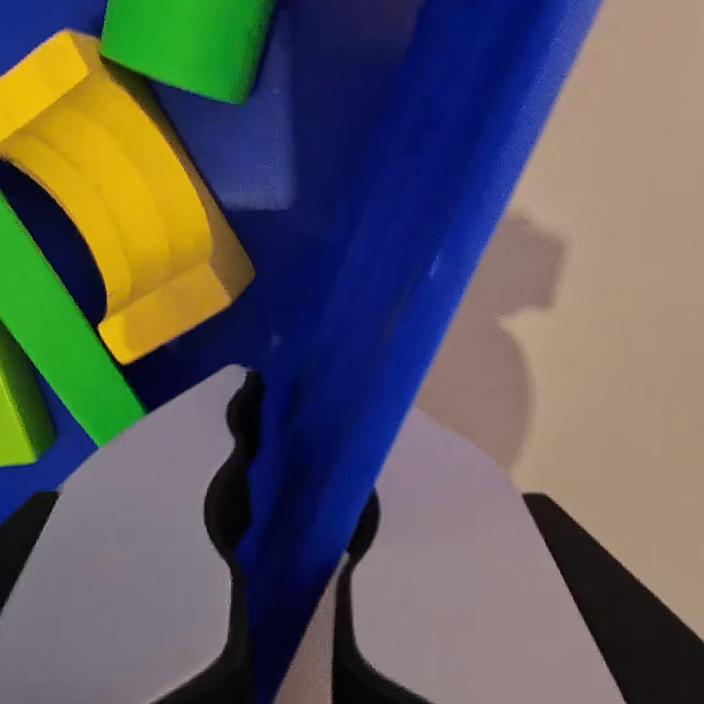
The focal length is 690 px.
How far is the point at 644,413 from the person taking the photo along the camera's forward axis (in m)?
0.18

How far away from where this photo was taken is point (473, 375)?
7.15 inches

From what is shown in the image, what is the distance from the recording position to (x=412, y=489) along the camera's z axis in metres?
0.10

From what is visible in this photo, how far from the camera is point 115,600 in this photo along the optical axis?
0.07 meters

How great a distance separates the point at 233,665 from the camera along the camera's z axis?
0.227ft
